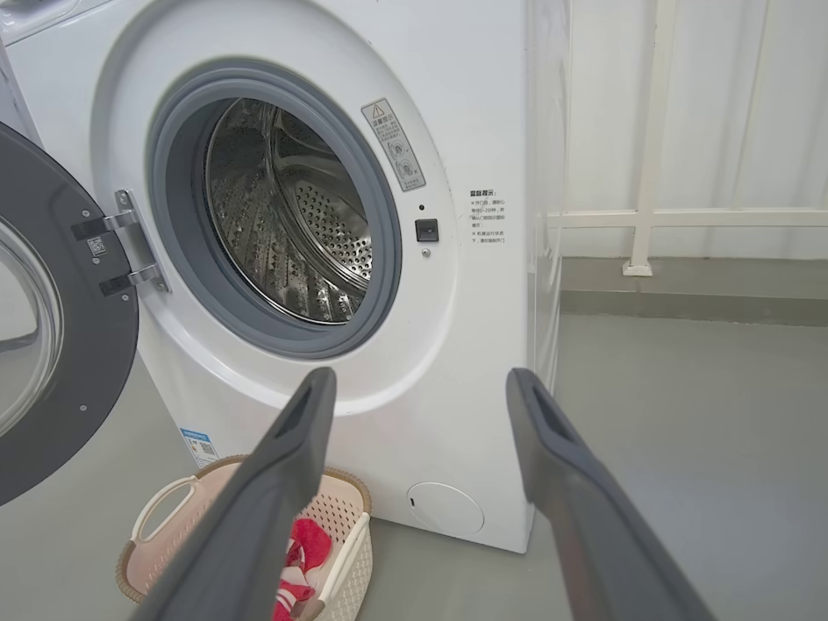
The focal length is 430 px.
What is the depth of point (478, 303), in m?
0.40
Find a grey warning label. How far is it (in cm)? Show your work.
Position in the image: (378, 110)
Opposite edges: (373, 103), (417, 188)
Apparent size = √((417 − 373)² + (188 − 103)²) = 96 px
Real size ≈ 8.0 cm
Depth = focal length × real size ÷ apparent size = 430 × 8.0 ÷ 96 = 35.8 cm
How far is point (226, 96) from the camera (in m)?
0.41
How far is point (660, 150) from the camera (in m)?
0.93
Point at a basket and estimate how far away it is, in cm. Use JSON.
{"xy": [339, 507], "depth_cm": 57.7}
